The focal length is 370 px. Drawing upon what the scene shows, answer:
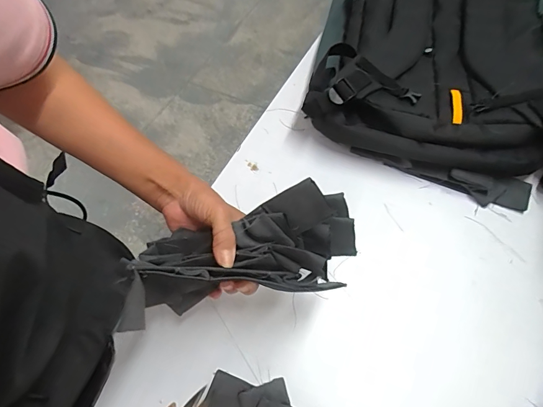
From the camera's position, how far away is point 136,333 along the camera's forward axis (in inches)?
16.35

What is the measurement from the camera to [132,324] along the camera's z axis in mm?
294

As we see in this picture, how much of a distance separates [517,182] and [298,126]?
312 mm

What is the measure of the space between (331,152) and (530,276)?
0.970ft

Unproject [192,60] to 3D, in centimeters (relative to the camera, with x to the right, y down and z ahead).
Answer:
(-45.0, -81.1, 209.3)

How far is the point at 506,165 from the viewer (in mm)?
479

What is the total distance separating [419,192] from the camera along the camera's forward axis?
50.8cm

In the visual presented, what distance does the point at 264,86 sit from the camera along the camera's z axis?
190.6 cm

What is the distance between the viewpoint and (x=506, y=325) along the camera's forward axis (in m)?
0.413

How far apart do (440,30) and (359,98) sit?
243 mm

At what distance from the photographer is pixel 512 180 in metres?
0.494

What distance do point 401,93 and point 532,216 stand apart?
23.5 centimetres

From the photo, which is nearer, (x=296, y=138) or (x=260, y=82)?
(x=296, y=138)

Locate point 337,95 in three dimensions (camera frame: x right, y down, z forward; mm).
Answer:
(88, -142, 488)

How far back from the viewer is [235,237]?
0.324 metres

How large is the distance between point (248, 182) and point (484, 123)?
32.5 centimetres

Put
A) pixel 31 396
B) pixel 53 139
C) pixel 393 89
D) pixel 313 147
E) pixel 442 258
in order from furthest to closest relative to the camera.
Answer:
pixel 313 147, pixel 393 89, pixel 442 258, pixel 53 139, pixel 31 396

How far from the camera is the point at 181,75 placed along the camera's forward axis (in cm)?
201.5

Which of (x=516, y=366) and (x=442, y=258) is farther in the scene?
(x=442, y=258)

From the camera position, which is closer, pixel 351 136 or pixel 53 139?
pixel 53 139

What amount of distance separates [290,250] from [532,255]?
33.6 centimetres

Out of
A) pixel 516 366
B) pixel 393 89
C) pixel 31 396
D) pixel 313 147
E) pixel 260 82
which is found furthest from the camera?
pixel 260 82

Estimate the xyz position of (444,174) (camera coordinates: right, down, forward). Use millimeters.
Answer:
(233, -40, 498)
